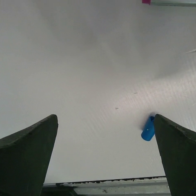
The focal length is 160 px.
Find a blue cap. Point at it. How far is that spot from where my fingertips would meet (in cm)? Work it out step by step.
Where the fingertips would meet: pixel (105, 115), depth ≈ 14.9 cm
Blue cap: pixel (148, 129), depth ≈ 20.9 cm
Forward = object depth - fingertip depth = 20.9 - 14.9 = 6.0 cm
Right of the fingertips ≈ 5.5 cm
Down from the fingertips ≈ 2.5 cm
Straight-line distance = √(forward² + right² + down²) = √(6.0² + 5.5² + 2.5²) = 8.5 cm
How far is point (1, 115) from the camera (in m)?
0.302
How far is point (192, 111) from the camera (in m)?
0.188
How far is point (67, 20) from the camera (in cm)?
17.6
